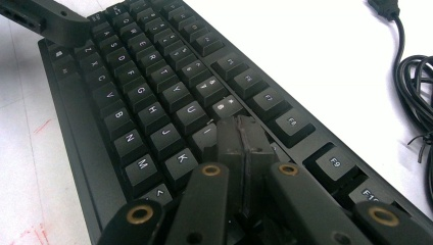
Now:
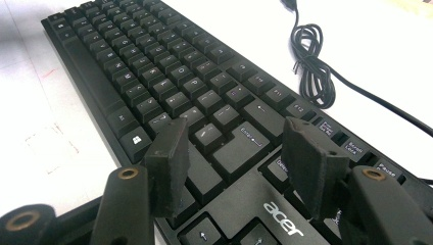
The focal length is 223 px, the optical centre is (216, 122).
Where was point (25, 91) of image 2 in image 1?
[9, 157]
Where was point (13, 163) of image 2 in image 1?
out of view
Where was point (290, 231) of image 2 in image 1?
out of view
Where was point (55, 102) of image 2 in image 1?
[46, 182]
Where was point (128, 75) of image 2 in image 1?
[143, 160]
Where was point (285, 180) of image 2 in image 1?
out of view
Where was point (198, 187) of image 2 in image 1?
out of view
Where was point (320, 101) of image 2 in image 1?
out of view
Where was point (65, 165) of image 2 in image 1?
out of view
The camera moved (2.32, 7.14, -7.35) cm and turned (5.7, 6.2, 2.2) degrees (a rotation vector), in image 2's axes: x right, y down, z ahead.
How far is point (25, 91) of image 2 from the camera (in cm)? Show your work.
Match in image 1: (9, 157)
Lens distortion: small
Corrected for the turn = (9, 157) rotated by (-5.7, -6.2, -2.2) degrees = (-45, 196)
Shift in y = 196 − 91 = 105 px
Pixels from centre = 196 − 122 = 74 px
Depth = (focal length × move down − pixels from centre × move ahead) ÷ shift = (223 × 7.14 − 74 × (-7.35)) ÷ 105 = (1592.22 − (-543.9)) ÷ 105 = 2136.12 ÷ 105 = 20.3 cm
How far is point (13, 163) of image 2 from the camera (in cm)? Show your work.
Match in image 1: out of view, so can't triangulate
Depth ≈ 15.8 cm
